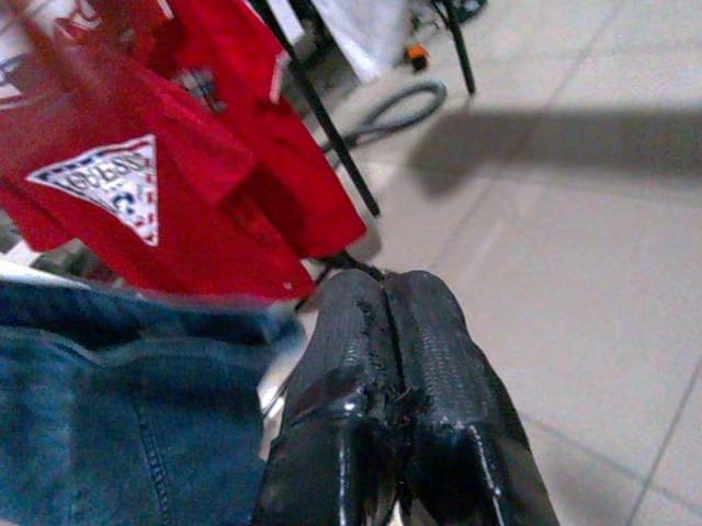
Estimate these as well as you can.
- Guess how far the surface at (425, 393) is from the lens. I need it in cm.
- Maybe 6.2 cm.
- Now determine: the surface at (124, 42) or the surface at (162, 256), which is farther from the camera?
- The surface at (162, 256) is farther.
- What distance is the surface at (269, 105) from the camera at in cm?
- About 76.9 cm.
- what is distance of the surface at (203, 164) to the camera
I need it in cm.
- 68.3 cm, roughly.
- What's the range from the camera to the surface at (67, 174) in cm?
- Its depth is about 69.5 cm.
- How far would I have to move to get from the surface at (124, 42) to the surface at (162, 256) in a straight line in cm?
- I'd say 34.7 cm.
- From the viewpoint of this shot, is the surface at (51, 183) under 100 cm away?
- yes
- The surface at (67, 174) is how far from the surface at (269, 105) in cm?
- approx 34.0 cm
